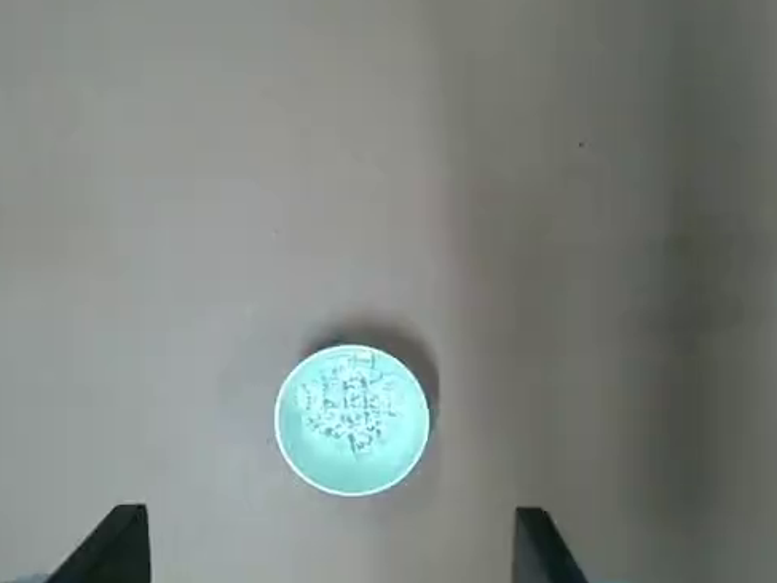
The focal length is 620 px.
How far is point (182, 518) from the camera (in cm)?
60.9
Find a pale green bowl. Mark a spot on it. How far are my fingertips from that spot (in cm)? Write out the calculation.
Where the fingertips would meet: pixel (335, 516), depth ≈ 15.6 cm
Pale green bowl: pixel (353, 409), depth ≈ 58.2 cm
Ahead = object depth − fingertip depth = 58.2 − 15.6 = 42.6 cm
Right of the fingertips ≈ -0.6 cm
Down from the fingertips ≈ 3.8 cm
Total distance = √(ahead² + right² + down²) = √(42.6² + (-0.6)² + 3.8²) = 42.8 cm
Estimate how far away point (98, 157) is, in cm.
57.6
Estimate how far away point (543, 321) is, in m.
0.585
